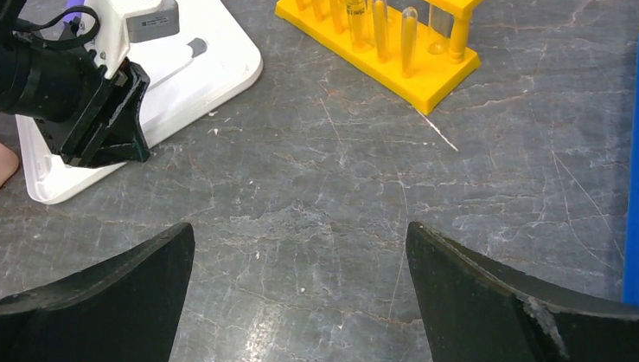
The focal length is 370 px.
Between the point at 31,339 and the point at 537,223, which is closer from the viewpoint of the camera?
the point at 31,339

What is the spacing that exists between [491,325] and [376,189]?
251 millimetres

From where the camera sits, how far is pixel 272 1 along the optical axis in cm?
47.3

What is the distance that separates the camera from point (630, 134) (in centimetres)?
31.2

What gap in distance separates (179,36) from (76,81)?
21.8cm

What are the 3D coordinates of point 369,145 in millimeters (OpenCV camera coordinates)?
(46, -33, 353)

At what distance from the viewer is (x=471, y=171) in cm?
32.3

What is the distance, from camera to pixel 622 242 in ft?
0.910

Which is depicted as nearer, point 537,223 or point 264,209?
point 537,223

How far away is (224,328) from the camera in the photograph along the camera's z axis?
30.2 centimetres

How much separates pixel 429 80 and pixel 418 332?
0.221 m

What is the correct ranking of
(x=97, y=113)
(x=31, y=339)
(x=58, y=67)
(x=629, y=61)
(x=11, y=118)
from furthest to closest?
(x=11, y=118)
(x=629, y=61)
(x=97, y=113)
(x=58, y=67)
(x=31, y=339)

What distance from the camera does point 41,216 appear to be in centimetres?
39.2

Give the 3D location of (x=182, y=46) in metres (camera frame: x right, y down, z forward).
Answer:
(-0.173, -0.169, 0.462)

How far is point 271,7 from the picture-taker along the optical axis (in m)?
0.468

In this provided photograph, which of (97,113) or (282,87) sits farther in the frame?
(282,87)

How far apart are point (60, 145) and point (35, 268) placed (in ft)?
0.516

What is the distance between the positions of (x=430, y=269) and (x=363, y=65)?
301 millimetres

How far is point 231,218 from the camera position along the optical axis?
346 millimetres

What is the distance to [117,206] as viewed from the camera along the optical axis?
0.378 meters

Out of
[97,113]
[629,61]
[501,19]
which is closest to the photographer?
[97,113]

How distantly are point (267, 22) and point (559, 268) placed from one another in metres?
0.395

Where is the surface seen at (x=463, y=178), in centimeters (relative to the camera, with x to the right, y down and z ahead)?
(12.1, -0.2, 32.1)
